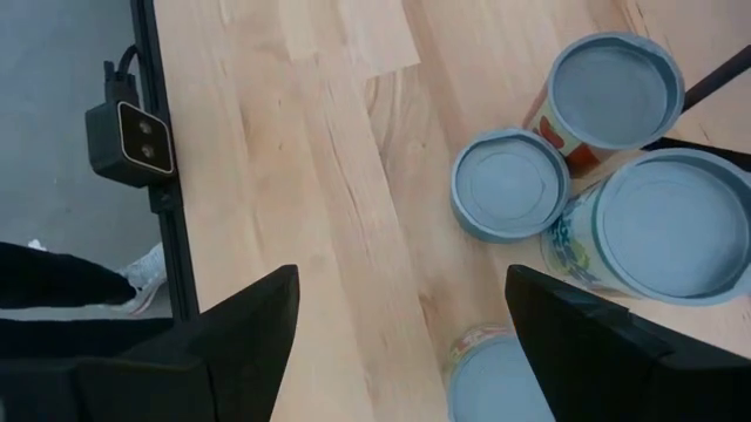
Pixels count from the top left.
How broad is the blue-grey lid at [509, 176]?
The blue-grey lid at [509, 176]: about 6.4 cm.
